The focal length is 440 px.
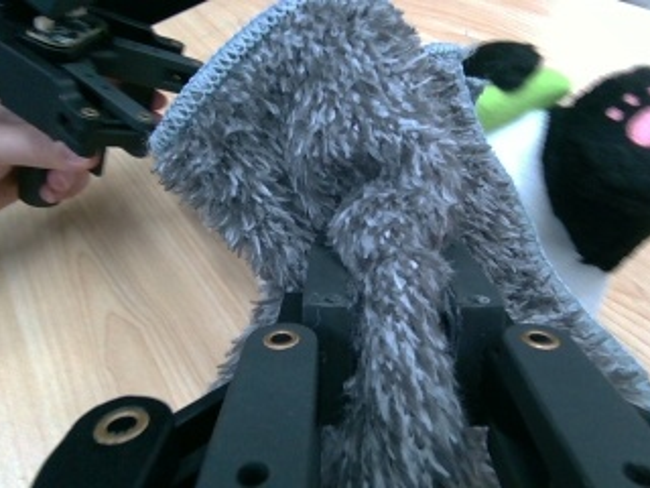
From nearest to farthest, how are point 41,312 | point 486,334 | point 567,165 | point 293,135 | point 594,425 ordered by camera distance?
point 594,425 → point 486,334 → point 293,135 → point 567,165 → point 41,312

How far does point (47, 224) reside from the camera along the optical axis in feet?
1.044

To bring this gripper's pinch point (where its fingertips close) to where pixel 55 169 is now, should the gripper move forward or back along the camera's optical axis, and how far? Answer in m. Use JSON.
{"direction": "forward", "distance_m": 0.119}

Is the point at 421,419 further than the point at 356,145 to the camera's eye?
No

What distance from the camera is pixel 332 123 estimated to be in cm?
9.2

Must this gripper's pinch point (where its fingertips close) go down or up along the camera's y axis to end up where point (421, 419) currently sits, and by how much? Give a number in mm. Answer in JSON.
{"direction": "down", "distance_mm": 21}

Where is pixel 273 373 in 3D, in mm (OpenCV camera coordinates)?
(-7, 18, 63)

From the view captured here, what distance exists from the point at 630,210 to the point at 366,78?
0.079 meters

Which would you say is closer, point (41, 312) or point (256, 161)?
point (256, 161)

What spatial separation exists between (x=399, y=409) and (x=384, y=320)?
0.048 ft

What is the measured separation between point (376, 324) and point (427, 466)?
0.023m

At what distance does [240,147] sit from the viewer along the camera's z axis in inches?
3.85

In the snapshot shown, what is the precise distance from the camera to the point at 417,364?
0.231ft

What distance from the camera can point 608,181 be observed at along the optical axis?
4.37 inches

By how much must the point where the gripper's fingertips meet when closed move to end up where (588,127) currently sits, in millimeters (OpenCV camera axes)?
(58, -39, 6)

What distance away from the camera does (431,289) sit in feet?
0.255

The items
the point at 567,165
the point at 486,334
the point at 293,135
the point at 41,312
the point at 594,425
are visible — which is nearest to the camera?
the point at 594,425

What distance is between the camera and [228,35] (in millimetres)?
438

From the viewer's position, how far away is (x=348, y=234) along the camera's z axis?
0.287 ft

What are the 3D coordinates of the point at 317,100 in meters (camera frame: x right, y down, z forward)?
(-0.001, -0.030, 0.094)

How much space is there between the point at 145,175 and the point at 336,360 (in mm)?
297

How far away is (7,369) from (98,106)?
0.519 ft

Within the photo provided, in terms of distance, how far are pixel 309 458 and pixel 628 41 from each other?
415mm

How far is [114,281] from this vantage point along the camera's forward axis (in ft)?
0.906

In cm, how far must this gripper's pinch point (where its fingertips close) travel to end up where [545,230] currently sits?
6.0

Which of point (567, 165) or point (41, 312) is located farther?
point (41, 312)

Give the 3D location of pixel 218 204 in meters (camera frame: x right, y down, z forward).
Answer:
(-0.023, -0.009, 0.099)
